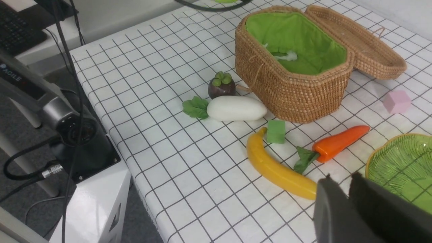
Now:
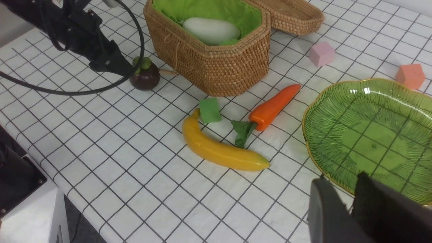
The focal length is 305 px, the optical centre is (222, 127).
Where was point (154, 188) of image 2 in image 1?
[211, 190]
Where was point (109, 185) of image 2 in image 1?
[173, 178]
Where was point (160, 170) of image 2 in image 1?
[219, 176]
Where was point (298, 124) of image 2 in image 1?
[360, 165]
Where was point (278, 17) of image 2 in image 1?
[362, 58]
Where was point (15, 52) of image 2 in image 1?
[114, 44]
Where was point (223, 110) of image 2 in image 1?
[287, 134]
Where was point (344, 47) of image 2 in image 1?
[421, 99]
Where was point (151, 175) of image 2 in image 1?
[210, 178]
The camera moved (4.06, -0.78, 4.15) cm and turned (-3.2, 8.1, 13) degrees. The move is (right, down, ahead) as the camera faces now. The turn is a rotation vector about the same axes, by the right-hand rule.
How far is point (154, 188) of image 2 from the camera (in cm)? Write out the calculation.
In image 1: (211, 190)
Lens distortion: small
Without the rotation = (211, 190) rotated by (3.2, -8.1, -13) degrees = (181, 179)
Shift in x = 181 − 154 = 27 px
Pixels from centre = 181 − 222 = -41 px
Depth = (focal length × move right − pixels from centre × move ahead) ÷ shift = (305 × 4.06 − (-41) × 4.15) ÷ 27 = (1238.3 − (-170.15)) ÷ 27 = 1408.45 ÷ 27 = 52.2 cm
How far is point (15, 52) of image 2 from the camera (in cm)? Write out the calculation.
In image 1: (114, 44)
Lens distortion: small
Without the rotation = (114, 44) rotated by (3.2, -8.1, -13) degrees = (41, 53)
Shift in x = 41 − 15 = 26 px
Pixels from centre = 41 − 222 = -181 px
Depth = (focal length × move right − pixels from centre × move ahead) ÷ shift = (305 × 4.06 − (-181) × 4.15) ÷ 26 = (1238.3 − (-751.15)) ÷ 26 = 1989.45 ÷ 26 = 76.5 cm
